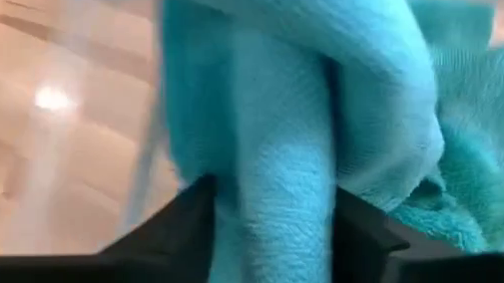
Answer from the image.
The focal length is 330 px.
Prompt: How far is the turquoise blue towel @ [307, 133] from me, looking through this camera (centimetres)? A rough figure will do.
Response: ~8 cm

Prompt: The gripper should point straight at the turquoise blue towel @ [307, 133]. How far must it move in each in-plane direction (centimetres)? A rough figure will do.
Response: 1 cm to the right; 3 cm up

